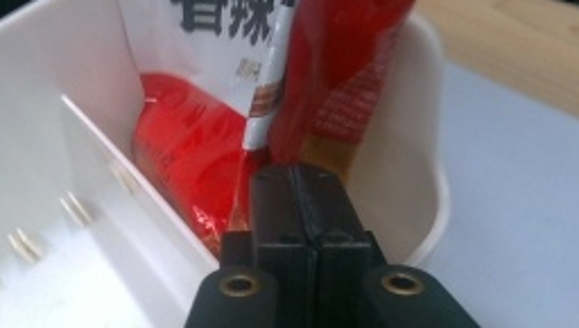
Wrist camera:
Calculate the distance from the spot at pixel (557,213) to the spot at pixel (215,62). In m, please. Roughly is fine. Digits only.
0.13

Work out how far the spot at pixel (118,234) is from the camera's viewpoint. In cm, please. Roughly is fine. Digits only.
21

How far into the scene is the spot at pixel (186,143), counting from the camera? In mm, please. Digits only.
177

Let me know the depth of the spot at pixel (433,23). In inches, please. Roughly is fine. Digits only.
12

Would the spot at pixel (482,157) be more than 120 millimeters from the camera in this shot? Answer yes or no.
yes

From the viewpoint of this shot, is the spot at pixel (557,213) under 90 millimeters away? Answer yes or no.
no

